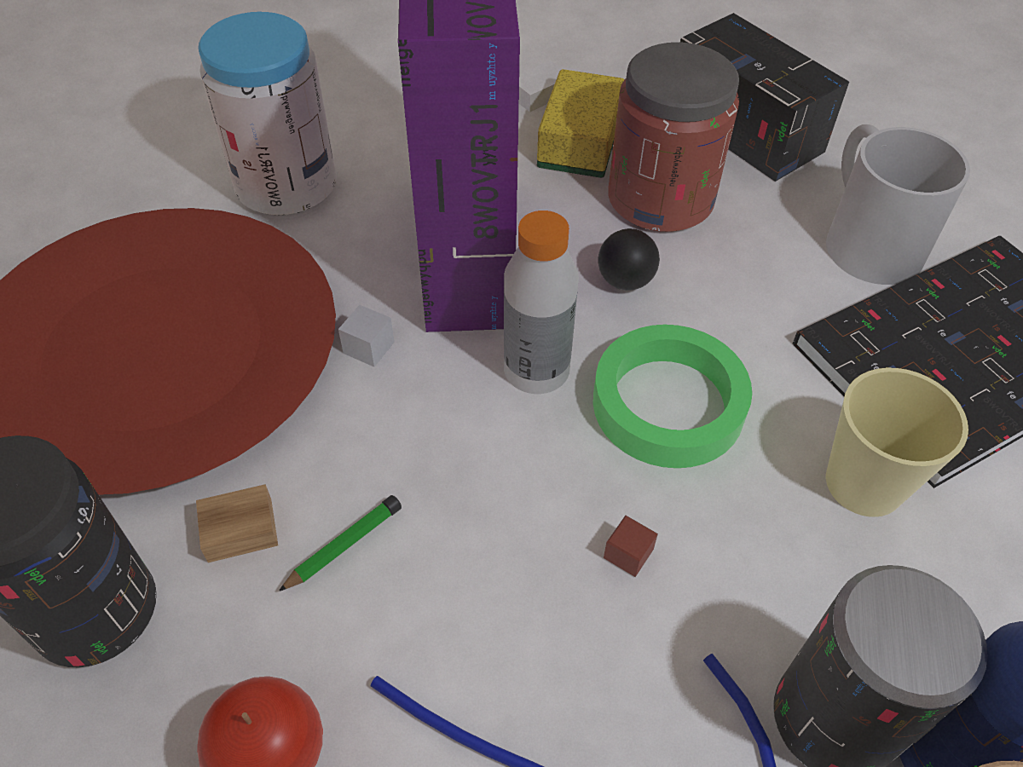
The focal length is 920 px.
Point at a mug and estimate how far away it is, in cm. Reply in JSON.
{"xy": [887, 214], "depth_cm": 65.3}
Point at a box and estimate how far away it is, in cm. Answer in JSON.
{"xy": [462, 152], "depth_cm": 54.2}
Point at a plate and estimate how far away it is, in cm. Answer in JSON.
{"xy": [161, 343], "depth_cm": 65.3}
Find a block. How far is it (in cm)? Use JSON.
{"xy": [537, 85], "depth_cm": 82.3}
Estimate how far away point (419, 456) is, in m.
0.602
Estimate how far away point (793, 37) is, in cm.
90.6
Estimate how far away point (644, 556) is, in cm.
53.8
